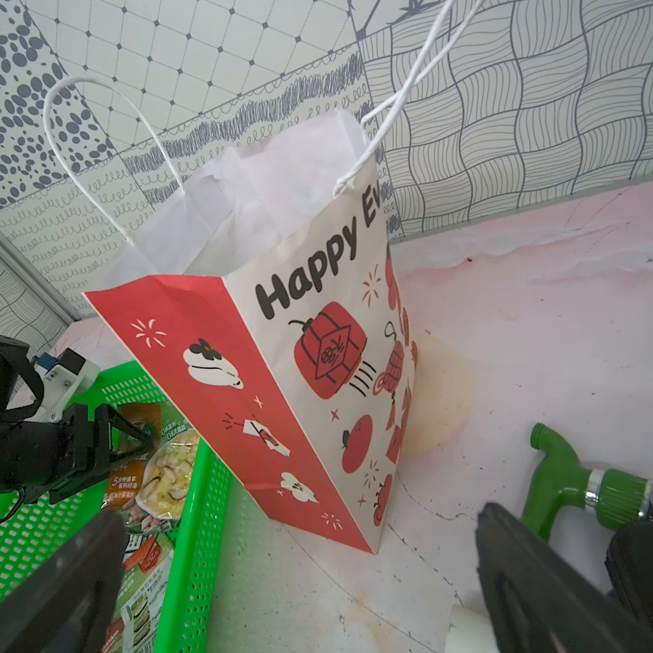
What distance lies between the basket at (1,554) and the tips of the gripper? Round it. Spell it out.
Forty-two centimetres.
